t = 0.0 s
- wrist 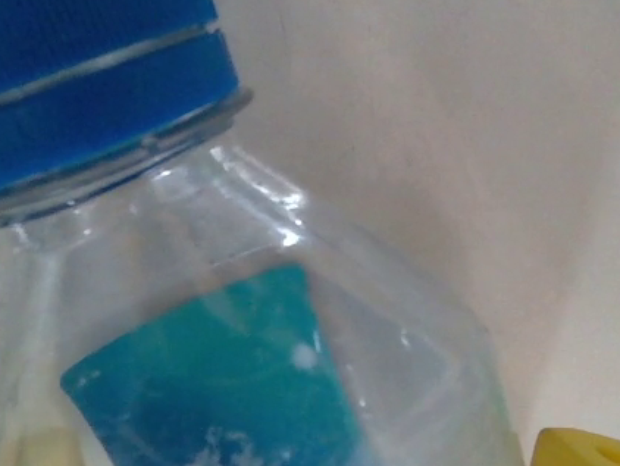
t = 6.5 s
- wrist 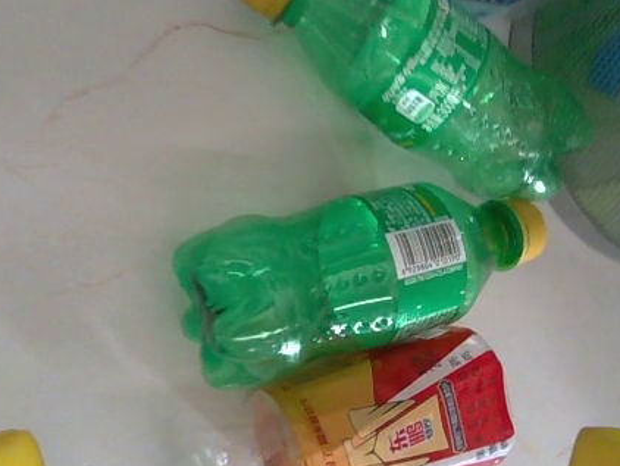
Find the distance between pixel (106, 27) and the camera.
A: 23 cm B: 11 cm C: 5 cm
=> A
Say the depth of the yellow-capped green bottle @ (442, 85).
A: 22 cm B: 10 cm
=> A
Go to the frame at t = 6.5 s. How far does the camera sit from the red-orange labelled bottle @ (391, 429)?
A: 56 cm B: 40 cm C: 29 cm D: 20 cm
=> D
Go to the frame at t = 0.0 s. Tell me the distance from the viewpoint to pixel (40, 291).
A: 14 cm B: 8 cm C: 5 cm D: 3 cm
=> B
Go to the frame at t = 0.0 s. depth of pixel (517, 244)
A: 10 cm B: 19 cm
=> A
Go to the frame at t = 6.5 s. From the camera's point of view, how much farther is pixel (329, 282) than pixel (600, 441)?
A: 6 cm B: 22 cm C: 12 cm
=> C
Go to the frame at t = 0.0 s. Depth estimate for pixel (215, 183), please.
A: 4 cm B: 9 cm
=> B
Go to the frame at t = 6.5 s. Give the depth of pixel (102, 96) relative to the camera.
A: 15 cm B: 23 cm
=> B
